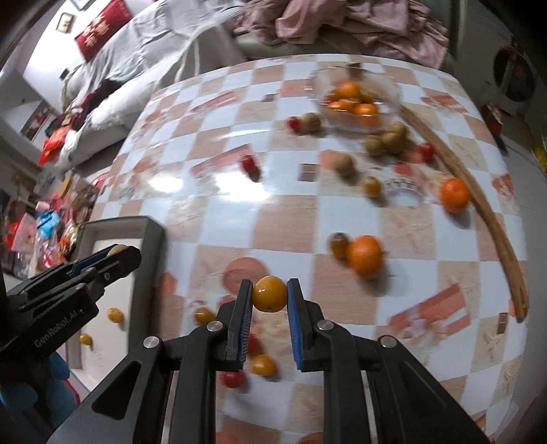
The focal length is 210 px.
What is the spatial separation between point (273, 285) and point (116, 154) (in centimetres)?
199.3

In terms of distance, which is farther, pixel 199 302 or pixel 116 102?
pixel 116 102

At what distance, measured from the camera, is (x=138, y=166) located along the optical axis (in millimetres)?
335

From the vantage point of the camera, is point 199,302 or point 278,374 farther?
point 199,302

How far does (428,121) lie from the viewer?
21.3 cm

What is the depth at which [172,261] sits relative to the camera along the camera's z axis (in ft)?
0.785

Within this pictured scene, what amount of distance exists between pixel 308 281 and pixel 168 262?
170 mm

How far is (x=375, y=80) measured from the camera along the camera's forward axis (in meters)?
0.213

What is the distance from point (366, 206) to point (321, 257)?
0.072 m

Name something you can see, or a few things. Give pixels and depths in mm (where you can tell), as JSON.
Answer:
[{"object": "yellow tomato", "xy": [269, 294], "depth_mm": 107}, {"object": "long wooden stick", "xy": [478, 191]}]

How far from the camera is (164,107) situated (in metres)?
0.399

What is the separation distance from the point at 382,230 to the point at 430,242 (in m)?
0.058

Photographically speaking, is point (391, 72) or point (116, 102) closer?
point (391, 72)

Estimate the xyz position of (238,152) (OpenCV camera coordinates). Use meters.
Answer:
(-0.041, -0.110, 0.270)

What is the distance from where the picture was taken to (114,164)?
37.6cm

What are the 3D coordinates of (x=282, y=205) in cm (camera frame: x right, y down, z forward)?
(1.5, -3.0, 22.6)

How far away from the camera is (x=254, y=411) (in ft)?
0.511

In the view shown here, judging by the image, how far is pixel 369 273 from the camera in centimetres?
15.6
